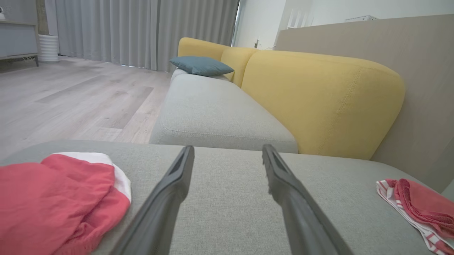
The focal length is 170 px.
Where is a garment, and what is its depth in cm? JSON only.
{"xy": [65, 194], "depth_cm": 17.7}
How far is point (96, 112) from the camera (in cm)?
126.9
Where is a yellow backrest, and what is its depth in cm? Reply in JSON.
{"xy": [331, 96], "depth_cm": 61.8}
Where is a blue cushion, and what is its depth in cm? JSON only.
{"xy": [200, 66], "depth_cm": 156.9}
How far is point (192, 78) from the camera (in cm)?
128.1
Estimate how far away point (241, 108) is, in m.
0.808
